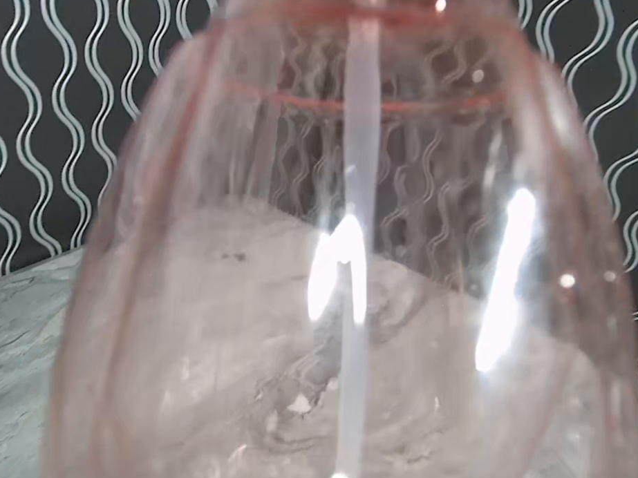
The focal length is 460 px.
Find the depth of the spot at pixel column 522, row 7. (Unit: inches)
20.0 in
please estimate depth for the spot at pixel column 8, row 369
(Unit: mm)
355 mm
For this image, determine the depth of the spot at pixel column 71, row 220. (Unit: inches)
19.4 in
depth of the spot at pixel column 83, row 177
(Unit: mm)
492 mm
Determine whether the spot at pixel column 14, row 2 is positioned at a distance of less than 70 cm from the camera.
yep
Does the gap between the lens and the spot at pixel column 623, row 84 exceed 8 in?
yep
